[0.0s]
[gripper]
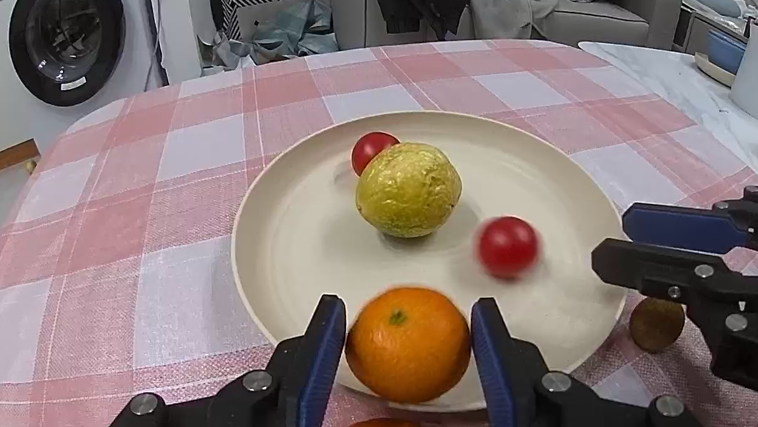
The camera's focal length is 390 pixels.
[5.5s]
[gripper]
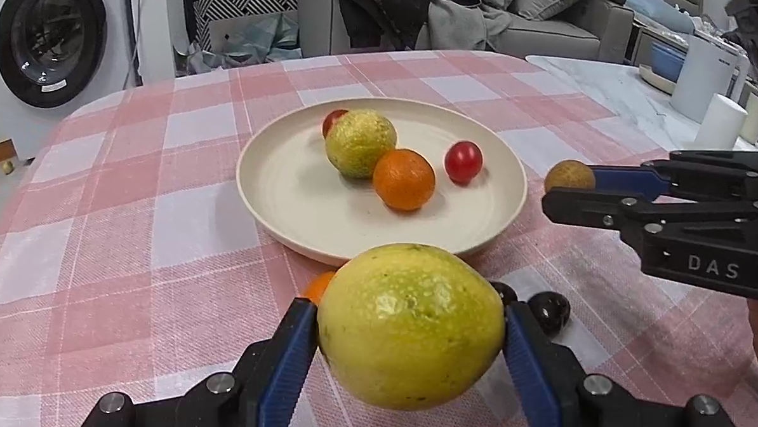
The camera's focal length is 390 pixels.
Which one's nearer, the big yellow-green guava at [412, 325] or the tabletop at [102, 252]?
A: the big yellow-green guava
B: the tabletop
A
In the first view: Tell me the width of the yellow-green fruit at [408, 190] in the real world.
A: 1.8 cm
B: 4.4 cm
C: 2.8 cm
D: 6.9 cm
B
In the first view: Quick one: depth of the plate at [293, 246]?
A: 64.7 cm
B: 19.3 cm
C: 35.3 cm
B
